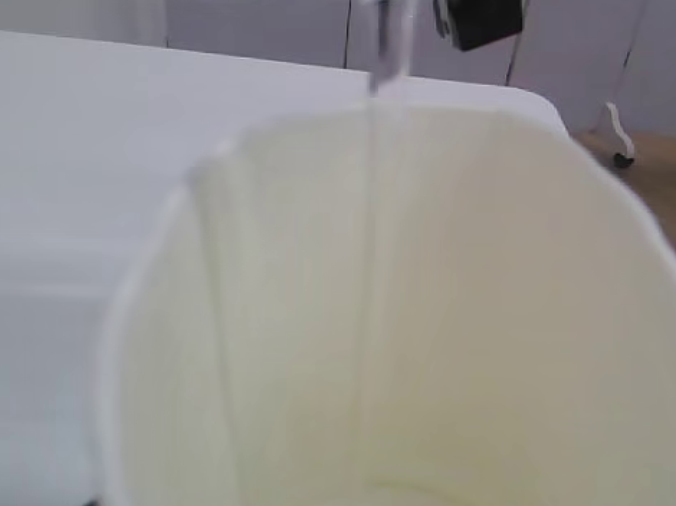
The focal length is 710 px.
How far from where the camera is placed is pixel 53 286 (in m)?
0.295

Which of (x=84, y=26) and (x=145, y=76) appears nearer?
(x=145, y=76)

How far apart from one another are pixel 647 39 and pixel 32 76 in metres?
1.684

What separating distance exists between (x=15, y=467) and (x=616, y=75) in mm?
1866

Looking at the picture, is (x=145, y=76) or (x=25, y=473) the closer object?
(x=25, y=473)

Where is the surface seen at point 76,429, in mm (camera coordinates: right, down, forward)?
(-85, 58, 238)

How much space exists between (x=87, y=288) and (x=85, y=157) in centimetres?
11.0

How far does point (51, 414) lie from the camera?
243 mm

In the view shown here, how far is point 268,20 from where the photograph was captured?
5.030 feet

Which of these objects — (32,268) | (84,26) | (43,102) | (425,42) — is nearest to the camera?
(32,268)

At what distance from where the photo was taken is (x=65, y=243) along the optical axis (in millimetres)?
318

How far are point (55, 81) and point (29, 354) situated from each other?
0.243m

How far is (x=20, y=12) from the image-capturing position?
38.83 inches

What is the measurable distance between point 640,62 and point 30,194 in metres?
1.785

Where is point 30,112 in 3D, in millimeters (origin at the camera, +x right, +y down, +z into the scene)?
(-172, -79, 413)

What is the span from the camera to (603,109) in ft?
6.189

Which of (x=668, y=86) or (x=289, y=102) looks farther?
(x=668, y=86)

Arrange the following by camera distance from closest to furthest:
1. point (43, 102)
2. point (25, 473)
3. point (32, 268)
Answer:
1. point (25, 473)
2. point (32, 268)
3. point (43, 102)

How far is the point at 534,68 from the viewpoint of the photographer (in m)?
1.770

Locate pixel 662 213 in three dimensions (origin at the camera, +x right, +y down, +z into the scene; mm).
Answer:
(850, -104, 1820)

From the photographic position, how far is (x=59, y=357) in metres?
0.264

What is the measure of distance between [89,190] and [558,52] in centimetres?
161.7

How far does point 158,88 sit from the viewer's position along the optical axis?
1.497 feet
